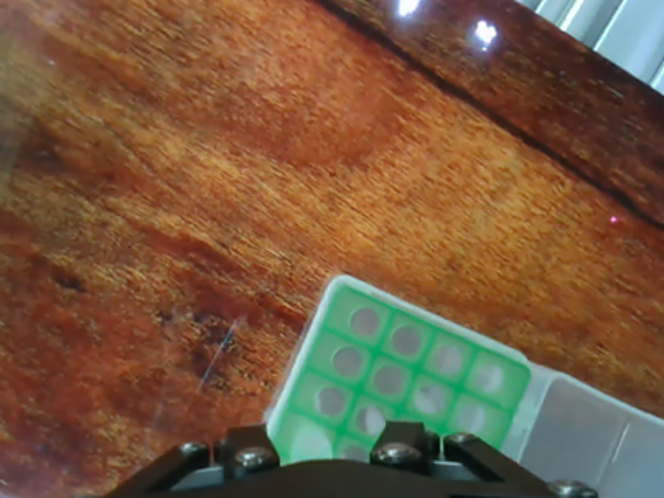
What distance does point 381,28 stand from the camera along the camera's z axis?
0.426 meters

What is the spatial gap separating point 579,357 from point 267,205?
20.0cm

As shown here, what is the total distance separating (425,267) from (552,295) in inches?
2.97

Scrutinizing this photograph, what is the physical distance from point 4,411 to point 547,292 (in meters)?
0.314

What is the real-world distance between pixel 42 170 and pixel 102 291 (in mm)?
76

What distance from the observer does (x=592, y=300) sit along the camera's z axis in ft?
1.418

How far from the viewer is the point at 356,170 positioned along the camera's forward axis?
42.6 centimetres

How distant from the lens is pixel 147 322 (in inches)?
16.64

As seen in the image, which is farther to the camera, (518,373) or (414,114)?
(414,114)

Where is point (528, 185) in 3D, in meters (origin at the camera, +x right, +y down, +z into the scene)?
(0.114, -0.037, 0.430)

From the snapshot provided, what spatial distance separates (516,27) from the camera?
0.429 meters

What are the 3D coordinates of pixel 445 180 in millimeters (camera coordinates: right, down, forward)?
(66, -40, 428)

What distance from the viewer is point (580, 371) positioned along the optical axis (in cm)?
43.3

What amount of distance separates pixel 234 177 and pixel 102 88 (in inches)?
3.51

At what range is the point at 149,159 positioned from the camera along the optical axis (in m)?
0.421

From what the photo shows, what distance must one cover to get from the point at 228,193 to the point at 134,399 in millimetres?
127

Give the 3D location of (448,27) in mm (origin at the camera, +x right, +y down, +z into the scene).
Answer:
(68, -128, 427)

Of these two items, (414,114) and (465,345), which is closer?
(465,345)

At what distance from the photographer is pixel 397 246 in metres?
0.427

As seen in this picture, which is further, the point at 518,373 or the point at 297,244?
the point at 297,244

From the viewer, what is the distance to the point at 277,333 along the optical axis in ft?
1.396
